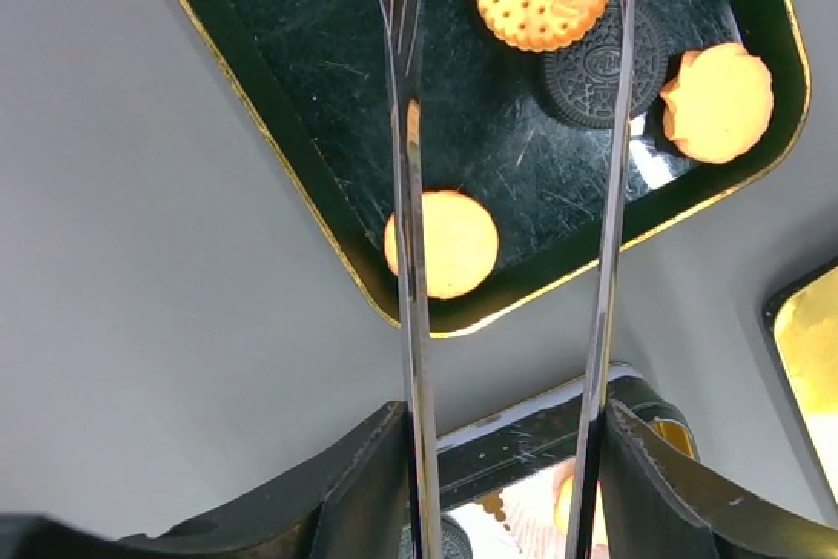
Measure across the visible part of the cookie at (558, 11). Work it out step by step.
Real size ≈ 4.2 cm
Edge pixels: (478, 11), (603, 11)
Apparent size = 603 - 478 = 125 px
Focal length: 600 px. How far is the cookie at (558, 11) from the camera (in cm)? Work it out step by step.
Distance from the camera = focal length × real size / apparent size = 600 × 4.2 / 125 = 20.2 cm
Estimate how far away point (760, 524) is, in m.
0.07
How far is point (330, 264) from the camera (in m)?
0.24
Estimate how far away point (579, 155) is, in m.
0.23
